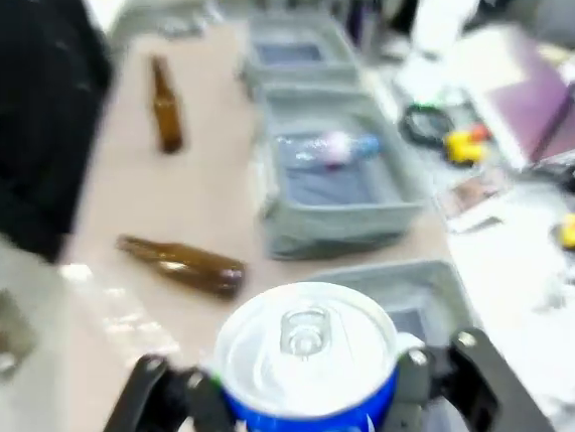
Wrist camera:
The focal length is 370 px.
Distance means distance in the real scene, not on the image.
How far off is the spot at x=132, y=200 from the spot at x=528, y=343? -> ~0.770 metres
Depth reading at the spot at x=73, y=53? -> ~0.627 metres
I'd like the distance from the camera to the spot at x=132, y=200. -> ~0.579 metres
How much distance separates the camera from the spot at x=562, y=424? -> ~0.470 metres
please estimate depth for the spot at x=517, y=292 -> ~0.647 metres
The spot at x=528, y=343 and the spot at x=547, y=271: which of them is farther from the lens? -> the spot at x=547, y=271
